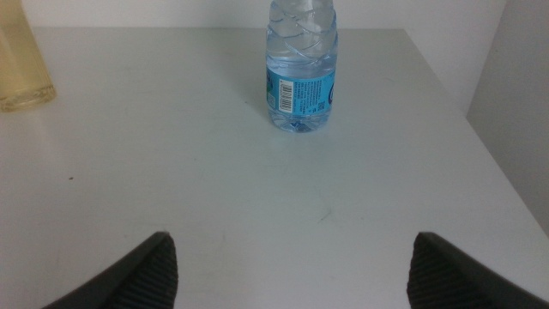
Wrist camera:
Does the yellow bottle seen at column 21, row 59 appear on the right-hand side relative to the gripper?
no
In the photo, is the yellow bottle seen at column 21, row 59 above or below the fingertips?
above
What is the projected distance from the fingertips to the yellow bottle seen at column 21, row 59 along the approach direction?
about 30.4 centimeters
